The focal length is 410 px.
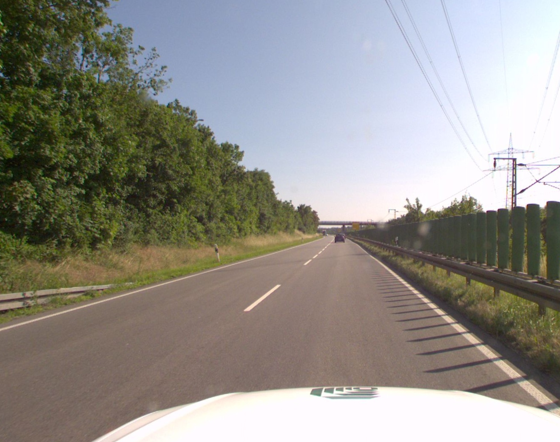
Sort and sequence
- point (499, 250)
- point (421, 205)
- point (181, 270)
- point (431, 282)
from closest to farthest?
point (499, 250), point (431, 282), point (181, 270), point (421, 205)

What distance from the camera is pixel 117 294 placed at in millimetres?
11522

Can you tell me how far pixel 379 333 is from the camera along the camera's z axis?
19.8ft

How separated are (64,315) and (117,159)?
10362mm

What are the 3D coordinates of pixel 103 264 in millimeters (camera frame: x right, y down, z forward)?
(-6830, 1725, 17539)

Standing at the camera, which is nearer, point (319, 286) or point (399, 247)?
point (319, 286)

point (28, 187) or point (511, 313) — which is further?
point (28, 187)

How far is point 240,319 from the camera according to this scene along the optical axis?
24.7ft

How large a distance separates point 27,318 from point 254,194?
36.2 metres

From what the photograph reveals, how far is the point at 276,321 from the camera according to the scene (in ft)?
23.7

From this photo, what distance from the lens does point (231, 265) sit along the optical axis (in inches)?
839

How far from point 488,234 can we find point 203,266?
14471 millimetres

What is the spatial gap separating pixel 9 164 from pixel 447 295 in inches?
577

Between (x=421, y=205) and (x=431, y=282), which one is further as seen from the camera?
(x=421, y=205)

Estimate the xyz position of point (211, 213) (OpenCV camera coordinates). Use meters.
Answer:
(-5.16, -0.57, 34.27)

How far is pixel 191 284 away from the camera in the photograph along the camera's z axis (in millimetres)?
13278

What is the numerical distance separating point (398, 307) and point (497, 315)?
2.12 metres

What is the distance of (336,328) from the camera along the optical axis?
6.38 metres

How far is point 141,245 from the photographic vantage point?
21589 millimetres

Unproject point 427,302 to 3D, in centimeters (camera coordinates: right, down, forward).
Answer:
(317, 172, 840)

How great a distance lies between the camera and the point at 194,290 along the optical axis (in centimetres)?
1184

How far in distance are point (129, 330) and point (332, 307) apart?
3.73 m

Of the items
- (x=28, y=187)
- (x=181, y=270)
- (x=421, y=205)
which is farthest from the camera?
(x=421, y=205)
